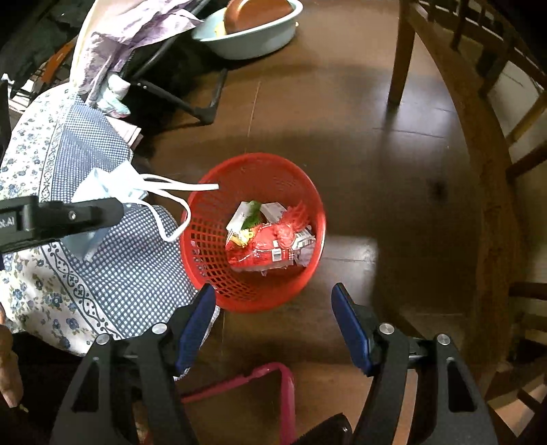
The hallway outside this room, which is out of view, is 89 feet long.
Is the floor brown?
Yes, the floor is brown.

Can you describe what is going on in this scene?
A round red basket holding crumpled wrappers sits on a shiny brown floor, with black gripper parts in the foreground. On the left, another black gripper holds a pale plastic bag near a patterned cloth. Wooden furniture stands on the right, and a light-coloured basin is near the top.

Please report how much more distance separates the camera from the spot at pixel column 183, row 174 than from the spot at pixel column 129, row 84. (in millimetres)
approximately 249mm

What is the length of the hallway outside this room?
The hallway is 89 feet long.

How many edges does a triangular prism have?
A triangular prism has nine edges.

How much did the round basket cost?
The photo doesn't show what the basket cost, so I can't tell.

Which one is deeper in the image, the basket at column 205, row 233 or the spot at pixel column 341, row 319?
the basket at column 205, row 233

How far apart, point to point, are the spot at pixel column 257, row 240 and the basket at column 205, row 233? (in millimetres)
approximately 86mm

